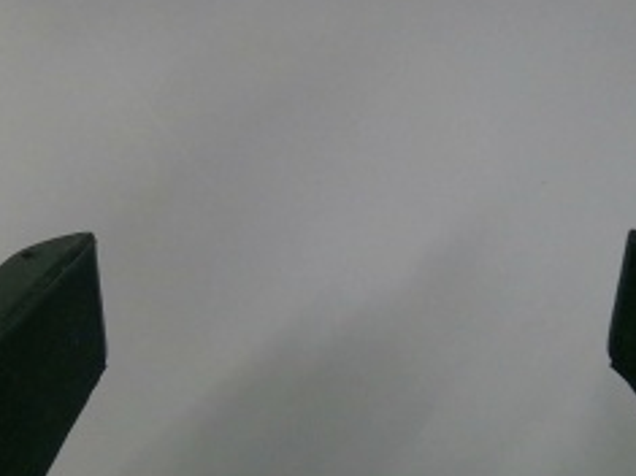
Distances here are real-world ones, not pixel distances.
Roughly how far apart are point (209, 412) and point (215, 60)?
112 millimetres

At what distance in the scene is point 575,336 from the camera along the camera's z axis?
140 mm

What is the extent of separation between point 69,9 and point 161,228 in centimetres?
10.3

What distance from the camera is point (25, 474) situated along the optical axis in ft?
0.236

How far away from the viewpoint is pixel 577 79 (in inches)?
6.94

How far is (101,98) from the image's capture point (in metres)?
0.184

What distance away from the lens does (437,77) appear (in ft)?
0.590

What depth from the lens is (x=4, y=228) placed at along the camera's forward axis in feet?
0.534

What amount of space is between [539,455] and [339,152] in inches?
3.61

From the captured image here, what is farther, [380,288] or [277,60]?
[277,60]

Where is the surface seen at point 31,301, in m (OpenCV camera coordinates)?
(-0.036, 0.008, 0.073)

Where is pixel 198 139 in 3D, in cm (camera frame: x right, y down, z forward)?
(-3.6, -3.0, 17.4)

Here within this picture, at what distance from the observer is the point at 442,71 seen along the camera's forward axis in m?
0.181

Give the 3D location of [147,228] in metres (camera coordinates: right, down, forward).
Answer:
(-0.047, -0.003, 0.160)

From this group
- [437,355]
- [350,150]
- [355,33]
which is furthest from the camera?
[355,33]

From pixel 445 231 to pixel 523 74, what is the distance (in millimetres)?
60

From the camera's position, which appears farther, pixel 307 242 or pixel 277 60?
pixel 277 60

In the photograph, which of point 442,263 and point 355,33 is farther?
point 355,33

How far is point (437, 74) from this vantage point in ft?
0.592

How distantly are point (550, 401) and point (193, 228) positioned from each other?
0.321 feet

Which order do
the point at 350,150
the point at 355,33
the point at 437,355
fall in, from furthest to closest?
the point at 355,33, the point at 350,150, the point at 437,355

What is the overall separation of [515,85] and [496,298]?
7.0 cm

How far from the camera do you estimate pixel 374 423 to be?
133 mm
